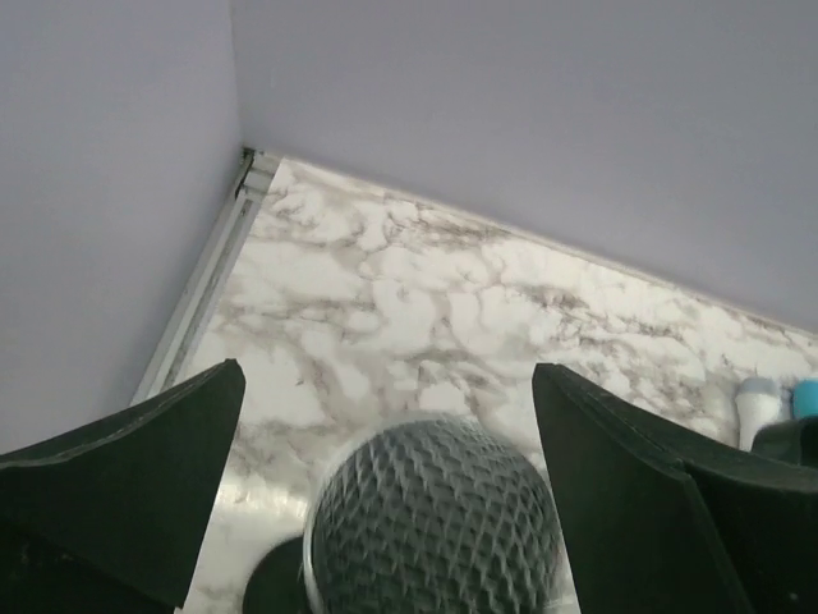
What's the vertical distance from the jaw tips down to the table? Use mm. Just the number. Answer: 379
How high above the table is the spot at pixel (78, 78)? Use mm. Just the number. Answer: 274
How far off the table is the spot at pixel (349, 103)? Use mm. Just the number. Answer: 105
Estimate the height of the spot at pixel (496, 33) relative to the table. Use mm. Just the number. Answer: 242
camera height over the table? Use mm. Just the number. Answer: 520
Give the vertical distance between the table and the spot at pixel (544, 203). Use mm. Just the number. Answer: 57
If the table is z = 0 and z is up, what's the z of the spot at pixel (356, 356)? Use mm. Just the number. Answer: 0
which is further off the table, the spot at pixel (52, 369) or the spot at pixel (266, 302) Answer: spot at pixel (52, 369)
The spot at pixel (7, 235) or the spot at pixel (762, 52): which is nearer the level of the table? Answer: spot at pixel (7, 235)
